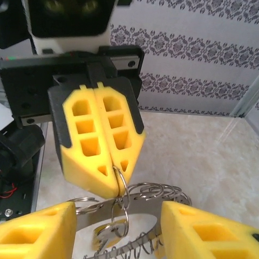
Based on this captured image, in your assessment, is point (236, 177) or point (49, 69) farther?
point (236, 177)

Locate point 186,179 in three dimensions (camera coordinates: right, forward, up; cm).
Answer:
(14.5, 54.9, -12.8)

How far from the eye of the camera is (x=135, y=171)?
52.9 cm

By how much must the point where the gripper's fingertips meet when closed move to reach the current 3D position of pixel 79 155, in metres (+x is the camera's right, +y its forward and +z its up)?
(-0.022, 0.018, 0.023)

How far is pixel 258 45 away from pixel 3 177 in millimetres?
807

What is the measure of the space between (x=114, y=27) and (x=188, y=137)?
15.27 inches

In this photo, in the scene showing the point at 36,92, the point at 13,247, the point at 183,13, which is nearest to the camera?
the point at 13,247

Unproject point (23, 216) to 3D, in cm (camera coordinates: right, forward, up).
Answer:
(-3.8, 7.3, -3.1)

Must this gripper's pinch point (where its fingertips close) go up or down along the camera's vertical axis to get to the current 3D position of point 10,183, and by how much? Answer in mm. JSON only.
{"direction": "down", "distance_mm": 73}

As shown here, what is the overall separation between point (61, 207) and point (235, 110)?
0.928 metres

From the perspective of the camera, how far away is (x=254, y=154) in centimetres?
68.3

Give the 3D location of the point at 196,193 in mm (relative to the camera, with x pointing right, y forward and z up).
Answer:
(162, 524, -156)

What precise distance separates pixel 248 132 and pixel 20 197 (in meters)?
0.739

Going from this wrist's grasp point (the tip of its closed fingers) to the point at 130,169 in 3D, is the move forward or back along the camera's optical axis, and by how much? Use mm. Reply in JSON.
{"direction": "forward", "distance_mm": 25}

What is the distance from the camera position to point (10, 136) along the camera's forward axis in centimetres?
34.5

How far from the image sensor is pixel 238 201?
21.15 inches

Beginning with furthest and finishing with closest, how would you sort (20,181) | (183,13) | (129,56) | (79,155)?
(183,13), (20,181), (129,56), (79,155)

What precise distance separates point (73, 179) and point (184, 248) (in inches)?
3.12

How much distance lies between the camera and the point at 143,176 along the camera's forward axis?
525mm

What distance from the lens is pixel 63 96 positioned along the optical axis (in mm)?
121

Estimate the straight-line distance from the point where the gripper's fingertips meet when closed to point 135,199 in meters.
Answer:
0.035

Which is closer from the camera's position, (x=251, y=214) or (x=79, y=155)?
(x=79, y=155)

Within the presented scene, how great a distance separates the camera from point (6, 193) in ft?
1.331

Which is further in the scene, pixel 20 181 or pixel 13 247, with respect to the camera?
pixel 20 181

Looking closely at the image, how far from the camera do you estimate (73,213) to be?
0.087 meters

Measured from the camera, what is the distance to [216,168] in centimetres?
60.2

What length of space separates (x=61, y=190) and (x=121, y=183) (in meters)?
0.376
